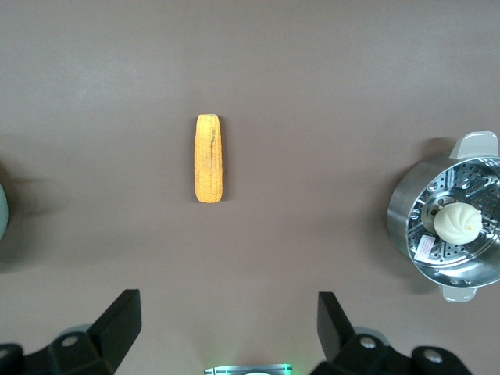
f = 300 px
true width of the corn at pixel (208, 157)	48 mm.
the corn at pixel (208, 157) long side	155 mm.
